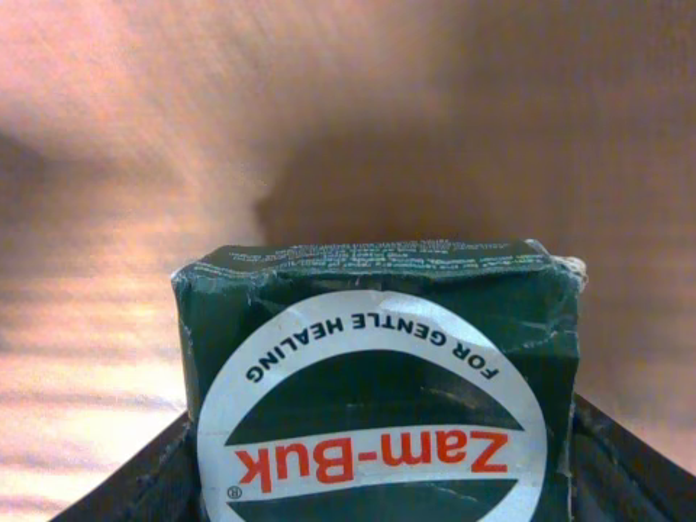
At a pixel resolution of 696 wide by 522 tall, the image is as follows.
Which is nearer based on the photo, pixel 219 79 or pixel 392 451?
pixel 392 451

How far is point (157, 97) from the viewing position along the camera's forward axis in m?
0.113

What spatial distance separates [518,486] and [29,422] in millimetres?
118

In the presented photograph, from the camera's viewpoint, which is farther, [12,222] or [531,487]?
[12,222]

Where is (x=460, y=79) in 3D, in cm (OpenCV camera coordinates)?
(2.6, -4.1, 10.6)

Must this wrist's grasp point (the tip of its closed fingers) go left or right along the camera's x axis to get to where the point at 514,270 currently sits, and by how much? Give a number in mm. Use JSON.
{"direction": "right", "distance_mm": 22}

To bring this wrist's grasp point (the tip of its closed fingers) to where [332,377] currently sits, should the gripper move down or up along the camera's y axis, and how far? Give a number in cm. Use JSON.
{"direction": "up", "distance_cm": 1.7}

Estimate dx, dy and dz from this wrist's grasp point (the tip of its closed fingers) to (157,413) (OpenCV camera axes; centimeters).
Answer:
(-5.0, 0.3, 2.3)

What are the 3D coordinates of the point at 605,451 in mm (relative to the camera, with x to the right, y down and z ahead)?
(37, 27, 65)

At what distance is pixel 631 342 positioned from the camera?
10.6 centimetres

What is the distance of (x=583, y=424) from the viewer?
0.072m

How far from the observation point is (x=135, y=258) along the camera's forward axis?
116 millimetres

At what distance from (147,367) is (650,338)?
0.393 feet

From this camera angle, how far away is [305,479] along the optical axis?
74 millimetres

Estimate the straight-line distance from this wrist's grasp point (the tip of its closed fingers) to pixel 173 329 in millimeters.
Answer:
53

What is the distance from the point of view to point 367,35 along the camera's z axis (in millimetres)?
107

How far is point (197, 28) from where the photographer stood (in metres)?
0.111

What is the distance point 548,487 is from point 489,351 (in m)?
0.025

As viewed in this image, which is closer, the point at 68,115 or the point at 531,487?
the point at 531,487

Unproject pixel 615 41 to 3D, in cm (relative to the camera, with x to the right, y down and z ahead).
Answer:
(6.0, -4.9, 10.2)

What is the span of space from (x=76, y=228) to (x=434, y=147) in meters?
0.089

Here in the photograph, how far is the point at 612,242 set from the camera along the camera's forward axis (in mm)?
105

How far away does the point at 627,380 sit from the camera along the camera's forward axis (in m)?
0.106

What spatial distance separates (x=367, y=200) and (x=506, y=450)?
0.061 m

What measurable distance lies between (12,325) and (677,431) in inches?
6.43
